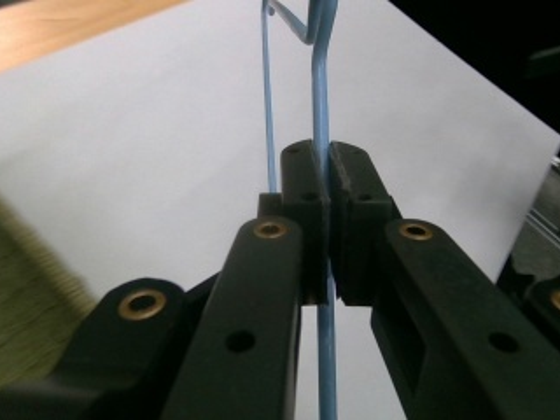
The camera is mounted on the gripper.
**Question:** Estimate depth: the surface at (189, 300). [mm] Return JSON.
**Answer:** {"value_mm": 69}

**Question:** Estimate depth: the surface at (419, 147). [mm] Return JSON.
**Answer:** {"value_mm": 470}

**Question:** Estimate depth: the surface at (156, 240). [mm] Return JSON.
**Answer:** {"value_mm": 328}

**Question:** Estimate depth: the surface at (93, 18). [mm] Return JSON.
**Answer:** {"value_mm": 442}

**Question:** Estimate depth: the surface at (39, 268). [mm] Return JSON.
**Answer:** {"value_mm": 292}

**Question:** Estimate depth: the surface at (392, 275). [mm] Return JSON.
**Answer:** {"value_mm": 72}

